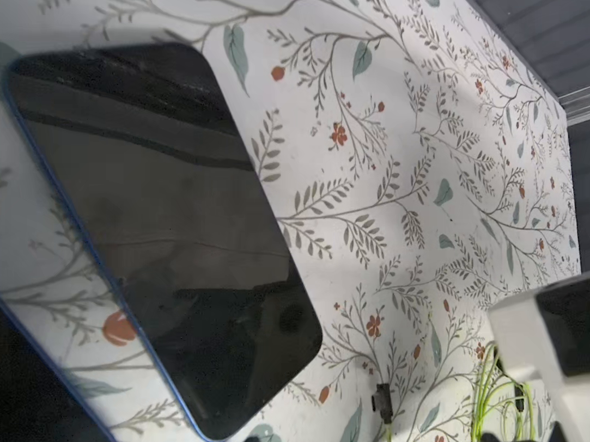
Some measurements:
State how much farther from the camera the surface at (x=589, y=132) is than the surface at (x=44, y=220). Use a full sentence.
Relative to the surface at (x=44, y=220), the surface at (x=589, y=132) is further back by 16.4in.
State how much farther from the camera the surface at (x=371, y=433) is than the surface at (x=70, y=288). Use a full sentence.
Relative to the surface at (x=70, y=288), the surface at (x=371, y=433) is further back by 2.5in.
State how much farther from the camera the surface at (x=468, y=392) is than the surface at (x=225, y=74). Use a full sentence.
Relative to the surface at (x=225, y=74), the surface at (x=468, y=392) is further back by 3.2in.
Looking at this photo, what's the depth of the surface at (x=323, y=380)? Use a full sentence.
The range from the camera to the surface at (x=323, y=380) is 7.6in.
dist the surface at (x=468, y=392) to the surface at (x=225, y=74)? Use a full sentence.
As the crow flies, the surface at (x=468, y=392) to the surface at (x=225, y=74) is 10.6in.
